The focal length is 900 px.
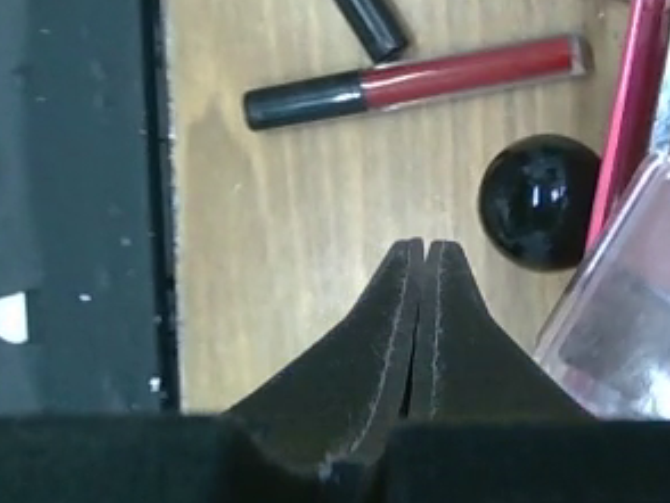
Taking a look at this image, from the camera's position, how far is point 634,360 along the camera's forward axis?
16.5cm

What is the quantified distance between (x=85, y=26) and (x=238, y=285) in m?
0.099

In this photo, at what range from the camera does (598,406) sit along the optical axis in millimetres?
167

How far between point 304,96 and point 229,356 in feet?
0.297

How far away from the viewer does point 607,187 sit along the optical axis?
0.543ft

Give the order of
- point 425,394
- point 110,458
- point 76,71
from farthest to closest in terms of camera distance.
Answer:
point 76,71, point 425,394, point 110,458

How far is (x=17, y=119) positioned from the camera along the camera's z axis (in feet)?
1.024

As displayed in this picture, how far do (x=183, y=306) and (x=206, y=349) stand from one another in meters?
0.016

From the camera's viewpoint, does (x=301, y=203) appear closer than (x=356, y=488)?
No

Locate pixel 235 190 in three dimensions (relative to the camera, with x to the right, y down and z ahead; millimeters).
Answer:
(-31, -20, 295)

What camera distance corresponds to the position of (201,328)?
30.7 cm

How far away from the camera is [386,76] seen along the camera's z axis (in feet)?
0.867

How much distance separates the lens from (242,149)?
0.958 feet

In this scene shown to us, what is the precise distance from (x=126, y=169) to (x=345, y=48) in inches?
3.33

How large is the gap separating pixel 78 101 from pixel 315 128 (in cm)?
8.2

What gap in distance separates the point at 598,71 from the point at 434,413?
199 millimetres

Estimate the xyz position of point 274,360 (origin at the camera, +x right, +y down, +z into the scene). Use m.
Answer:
(-0.019, 0.035, 0.301)

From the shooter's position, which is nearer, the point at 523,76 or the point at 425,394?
the point at 425,394

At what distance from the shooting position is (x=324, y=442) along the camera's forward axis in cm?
7.4

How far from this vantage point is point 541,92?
0.262 m

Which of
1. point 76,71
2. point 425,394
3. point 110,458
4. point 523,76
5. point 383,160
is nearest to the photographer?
point 110,458

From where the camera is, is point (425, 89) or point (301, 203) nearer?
point (425, 89)

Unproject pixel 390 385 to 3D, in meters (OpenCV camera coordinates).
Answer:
(0.006, 0.013, 0.089)
